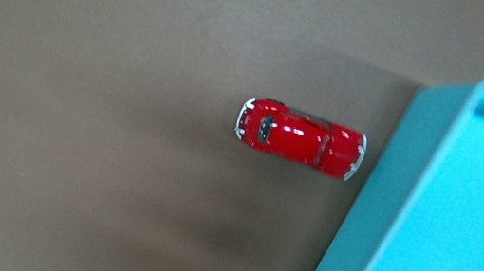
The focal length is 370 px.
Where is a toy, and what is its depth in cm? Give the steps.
Pixel: (271, 127)
Opposite edges: (239, 115), (361, 161)
Size in the image = √((361 - 239)² + (161 - 115)²) = 130 px
True size ≈ 11.2 cm
Distance = focal length × true size / size in the image = 370 × 11.2 / 130 = 31.9 cm
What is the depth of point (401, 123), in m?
0.32
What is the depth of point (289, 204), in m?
0.36
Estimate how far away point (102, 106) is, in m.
0.36
